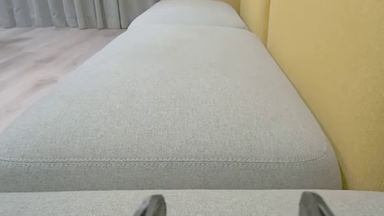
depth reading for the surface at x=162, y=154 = 18.8 inches
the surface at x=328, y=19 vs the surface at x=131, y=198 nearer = the surface at x=131, y=198
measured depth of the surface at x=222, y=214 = 11.7 inches
